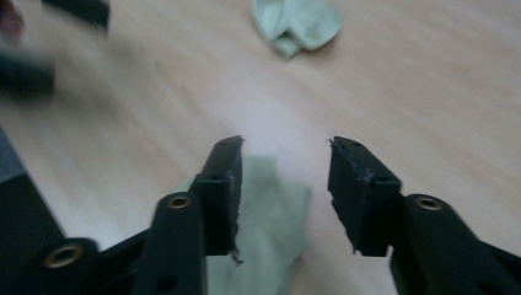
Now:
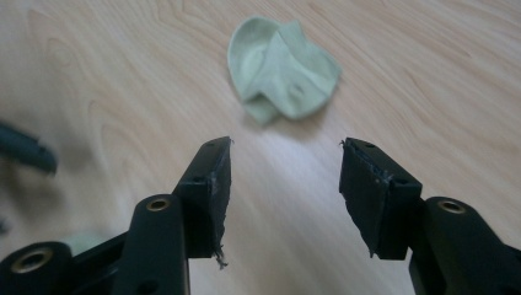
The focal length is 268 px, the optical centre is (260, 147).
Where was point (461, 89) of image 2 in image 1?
[429, 32]
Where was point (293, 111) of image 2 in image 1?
[312, 42]
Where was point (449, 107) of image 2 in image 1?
[422, 43]
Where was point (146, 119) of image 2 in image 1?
[194, 56]
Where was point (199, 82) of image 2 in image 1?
[231, 30]
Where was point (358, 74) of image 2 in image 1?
[353, 23]
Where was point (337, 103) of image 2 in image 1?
[341, 42]
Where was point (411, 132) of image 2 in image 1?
[398, 59]
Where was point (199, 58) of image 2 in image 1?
[227, 14]
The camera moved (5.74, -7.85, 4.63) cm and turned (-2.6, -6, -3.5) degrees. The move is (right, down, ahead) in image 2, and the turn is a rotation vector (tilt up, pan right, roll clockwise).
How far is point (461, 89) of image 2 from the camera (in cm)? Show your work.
Same point in image 1: (429, 32)
Lens distortion: small
With the camera's turn undone = (429, 32) rotated by (2.6, 6, 3.5) degrees = (483, 20)
Disparity in y = 20 - 89 = -69 px
Pixels from centre = 20 - 147 = -127 px
Depth = (focal length * move down - pixels from centre * move ahead) / disparity = (268 * (-7.85) - (-127) * 4.63) / (-69) = (-2103.8 - (-588.01)) / (-69) = -1515.79 / (-69) = 22.0 cm
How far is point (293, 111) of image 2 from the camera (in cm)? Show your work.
Same point in image 1: (312, 42)
Lens distortion: small
With the camera's turn undone = (312, 42) rotated by (2.6, 6, 3.5) degrees = (350, 29)
Disparity in y = 29 - 111 = -82 px
Pixels from centre = 29 - 147 = -118 px
Depth = (focal length * move down - pixels from centre * move ahead) / disparity = (268 * (-7.85) - (-118) * 4.63) / (-82) = (-2103.8 - (-546.34)) / (-82) = -1557.46 / (-82) = 19.0 cm
